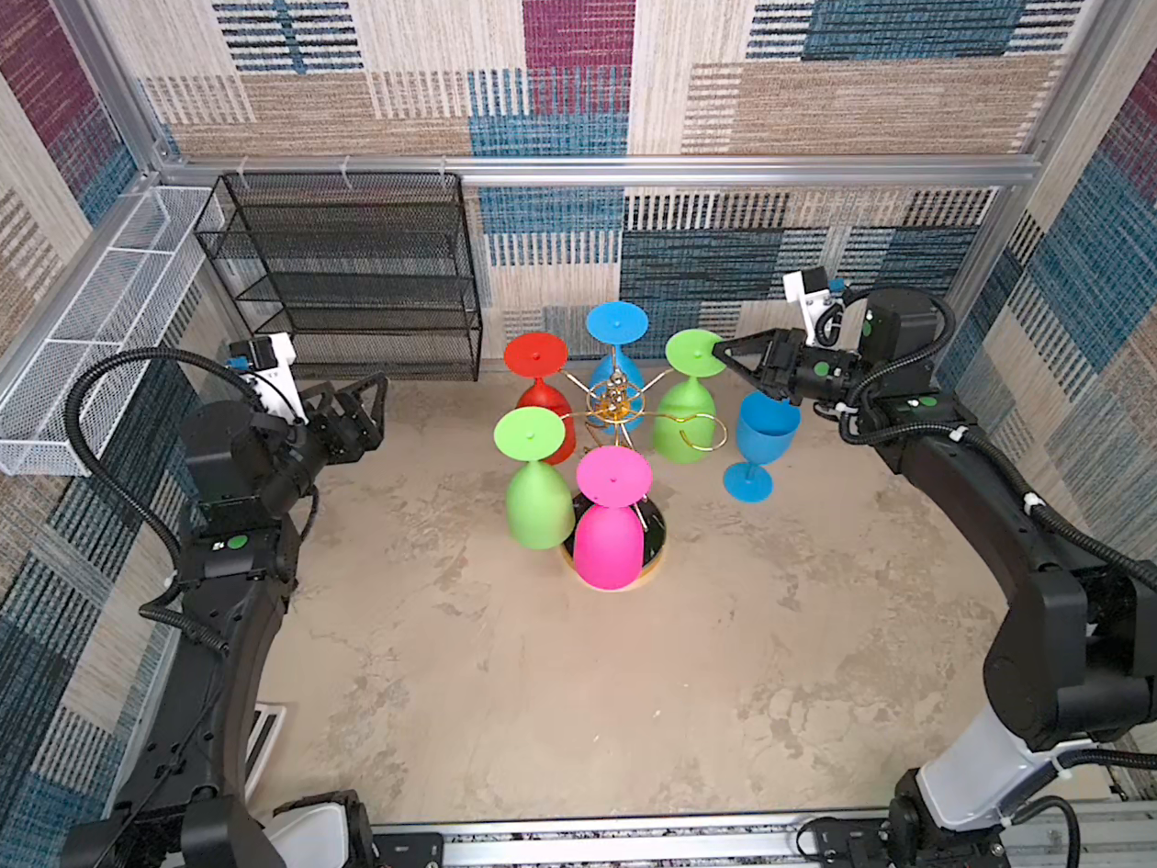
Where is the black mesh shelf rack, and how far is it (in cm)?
(353, 260), 110.2 cm
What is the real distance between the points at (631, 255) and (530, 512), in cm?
49.9
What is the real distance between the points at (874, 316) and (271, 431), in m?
0.60
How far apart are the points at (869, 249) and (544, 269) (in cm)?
51.6
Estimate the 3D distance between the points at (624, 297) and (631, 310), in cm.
31.2
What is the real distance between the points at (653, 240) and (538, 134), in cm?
24.5
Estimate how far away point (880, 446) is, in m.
0.66
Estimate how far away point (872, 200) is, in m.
1.03
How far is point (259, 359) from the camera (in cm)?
63.6
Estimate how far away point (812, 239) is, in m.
1.09
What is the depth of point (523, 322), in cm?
119.8
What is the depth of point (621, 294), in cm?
116.2
